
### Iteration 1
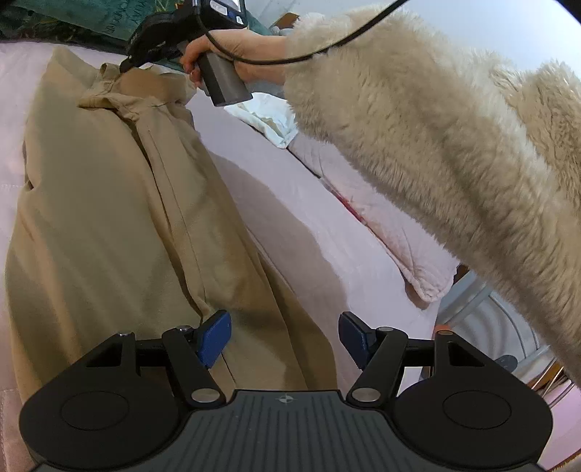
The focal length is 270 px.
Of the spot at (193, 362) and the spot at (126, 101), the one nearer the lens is the spot at (193, 362).
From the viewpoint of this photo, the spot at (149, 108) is 24 cm away.
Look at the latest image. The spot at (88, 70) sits 23 cm from the camera.
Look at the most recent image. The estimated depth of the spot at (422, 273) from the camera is 47 cm.

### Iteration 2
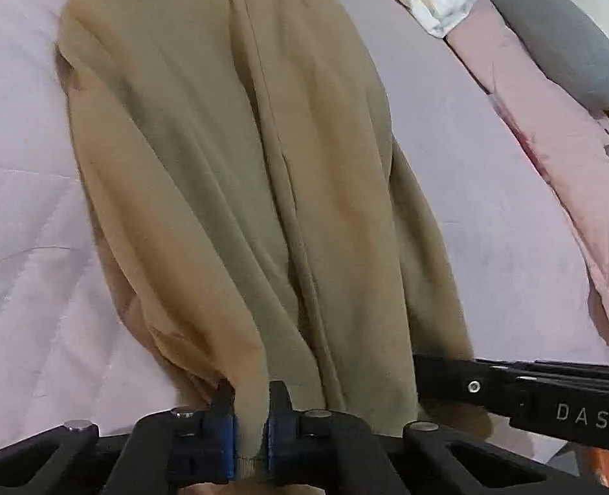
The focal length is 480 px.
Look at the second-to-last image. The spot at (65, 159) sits 12 cm from the camera.
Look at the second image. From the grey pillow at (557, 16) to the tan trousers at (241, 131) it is 68 cm.
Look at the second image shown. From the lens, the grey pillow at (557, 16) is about 63 cm away.
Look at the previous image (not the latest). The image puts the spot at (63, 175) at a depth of 11 cm.
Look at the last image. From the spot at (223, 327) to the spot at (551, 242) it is 38 cm.
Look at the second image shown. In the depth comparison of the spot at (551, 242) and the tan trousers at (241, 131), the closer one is the tan trousers at (241, 131).
